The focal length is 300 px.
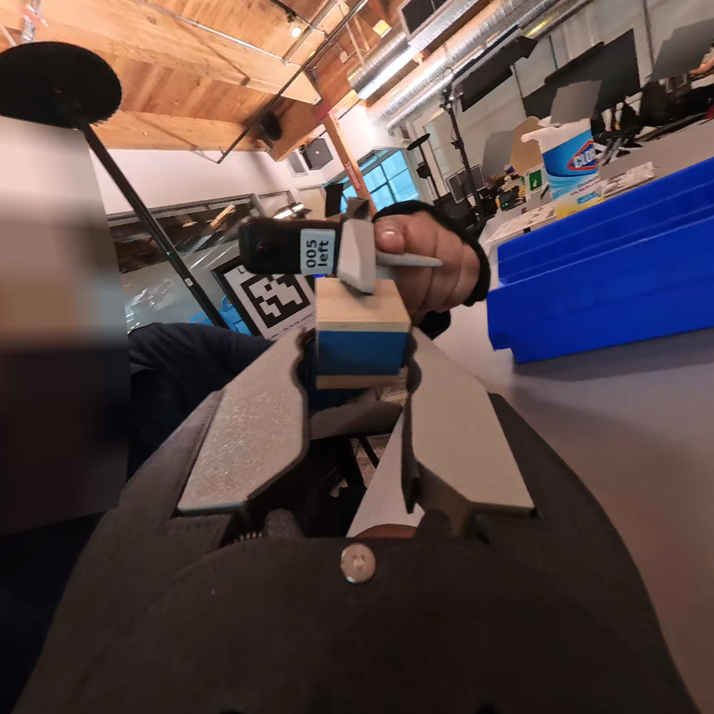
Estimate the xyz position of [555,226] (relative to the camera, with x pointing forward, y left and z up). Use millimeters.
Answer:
(421, -278, 184)

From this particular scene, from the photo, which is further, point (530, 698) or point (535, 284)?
point (535, 284)

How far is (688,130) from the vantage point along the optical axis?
105.8 centimetres

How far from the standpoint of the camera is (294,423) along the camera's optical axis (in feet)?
0.266

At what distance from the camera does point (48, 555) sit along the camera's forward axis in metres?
0.250

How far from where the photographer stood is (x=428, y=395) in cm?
9.2

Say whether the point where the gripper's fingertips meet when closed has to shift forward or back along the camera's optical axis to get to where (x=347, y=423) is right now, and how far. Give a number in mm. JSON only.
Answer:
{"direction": "forward", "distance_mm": 405}

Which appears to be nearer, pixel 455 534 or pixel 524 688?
pixel 524 688

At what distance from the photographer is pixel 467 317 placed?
551 millimetres

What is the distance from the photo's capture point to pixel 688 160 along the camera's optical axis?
2.460 ft

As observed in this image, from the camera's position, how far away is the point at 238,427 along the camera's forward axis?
0.261ft

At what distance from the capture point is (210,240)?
4412 mm

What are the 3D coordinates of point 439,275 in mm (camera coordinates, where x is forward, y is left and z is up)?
(213, -59, 58)

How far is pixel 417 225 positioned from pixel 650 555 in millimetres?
229

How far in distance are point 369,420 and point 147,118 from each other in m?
4.778

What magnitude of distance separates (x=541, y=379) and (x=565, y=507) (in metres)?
0.293

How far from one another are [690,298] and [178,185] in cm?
468.8

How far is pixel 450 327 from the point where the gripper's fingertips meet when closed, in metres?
0.432

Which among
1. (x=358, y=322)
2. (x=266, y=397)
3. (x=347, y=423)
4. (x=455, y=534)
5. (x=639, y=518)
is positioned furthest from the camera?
(x=347, y=423)

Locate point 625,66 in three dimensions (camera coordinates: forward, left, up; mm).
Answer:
(4280, -3839, 4147)

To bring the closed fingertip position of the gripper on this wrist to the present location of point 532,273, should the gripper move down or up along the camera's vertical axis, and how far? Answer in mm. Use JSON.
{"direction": "up", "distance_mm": 111}

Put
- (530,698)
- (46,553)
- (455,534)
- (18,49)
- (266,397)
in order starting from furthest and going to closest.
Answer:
(18,49)
(46,553)
(266,397)
(455,534)
(530,698)

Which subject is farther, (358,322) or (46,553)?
(46,553)

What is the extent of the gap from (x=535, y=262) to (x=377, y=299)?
418mm

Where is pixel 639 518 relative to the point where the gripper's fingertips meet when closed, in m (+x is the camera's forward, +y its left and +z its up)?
(0.020, -0.163, -0.107)

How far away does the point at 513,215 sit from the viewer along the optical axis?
50.70 inches

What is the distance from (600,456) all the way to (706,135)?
4.217 ft
